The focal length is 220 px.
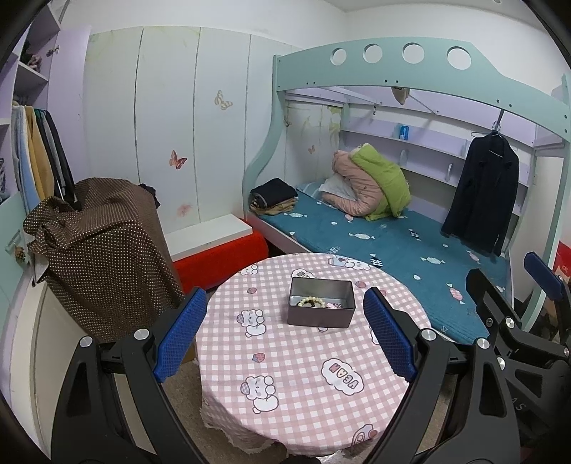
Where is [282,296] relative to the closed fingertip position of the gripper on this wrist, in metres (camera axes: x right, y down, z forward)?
(-0.010, 0.132, 0.404)

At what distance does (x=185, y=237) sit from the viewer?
133.6 centimetres

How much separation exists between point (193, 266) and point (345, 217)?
1.107 m

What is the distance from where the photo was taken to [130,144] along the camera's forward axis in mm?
1004

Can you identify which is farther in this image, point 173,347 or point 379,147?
point 379,147

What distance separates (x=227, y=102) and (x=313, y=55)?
2.180 ft

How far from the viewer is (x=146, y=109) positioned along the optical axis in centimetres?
97.4

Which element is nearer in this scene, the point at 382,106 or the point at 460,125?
the point at 460,125

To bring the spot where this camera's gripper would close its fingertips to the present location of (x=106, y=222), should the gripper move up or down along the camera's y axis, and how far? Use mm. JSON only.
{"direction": "up", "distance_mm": 60}

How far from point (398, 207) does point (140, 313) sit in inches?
67.91

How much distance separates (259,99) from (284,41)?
1.989 ft

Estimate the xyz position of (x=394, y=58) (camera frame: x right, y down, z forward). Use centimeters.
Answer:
(52.2, -82.5, 71.7)

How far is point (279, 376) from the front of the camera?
34.3 cm

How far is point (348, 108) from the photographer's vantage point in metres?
1.956

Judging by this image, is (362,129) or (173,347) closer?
(173,347)

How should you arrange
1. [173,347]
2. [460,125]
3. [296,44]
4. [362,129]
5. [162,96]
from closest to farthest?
[173,347]
[162,96]
[460,125]
[296,44]
[362,129]

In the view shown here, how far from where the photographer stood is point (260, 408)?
11.06 inches

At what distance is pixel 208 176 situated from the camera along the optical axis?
4.736 ft

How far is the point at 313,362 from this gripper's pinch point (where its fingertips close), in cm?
33.2

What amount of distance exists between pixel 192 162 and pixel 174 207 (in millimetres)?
330

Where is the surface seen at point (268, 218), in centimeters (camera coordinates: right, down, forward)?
(-12.0, -7.5, 153.1)

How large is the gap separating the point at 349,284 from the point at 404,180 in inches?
55.54

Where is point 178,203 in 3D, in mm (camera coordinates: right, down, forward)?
(-736, -179, 1371)

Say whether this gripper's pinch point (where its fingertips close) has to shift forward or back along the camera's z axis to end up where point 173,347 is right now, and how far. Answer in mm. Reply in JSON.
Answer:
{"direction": "back", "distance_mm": 59}

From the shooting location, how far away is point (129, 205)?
0.663 metres

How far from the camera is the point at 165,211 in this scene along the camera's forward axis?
4.352ft

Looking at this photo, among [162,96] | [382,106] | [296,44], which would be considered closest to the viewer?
[162,96]
